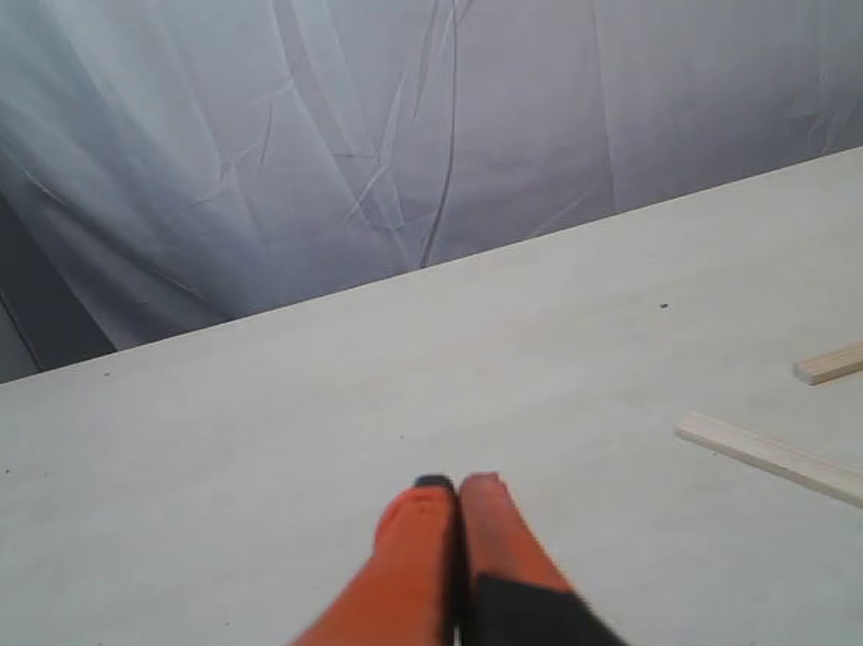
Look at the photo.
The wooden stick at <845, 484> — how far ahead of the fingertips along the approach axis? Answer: 20.8 cm
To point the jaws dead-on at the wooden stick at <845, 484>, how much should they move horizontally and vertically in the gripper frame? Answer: 18.5 cm to the right, then 12.3 cm down
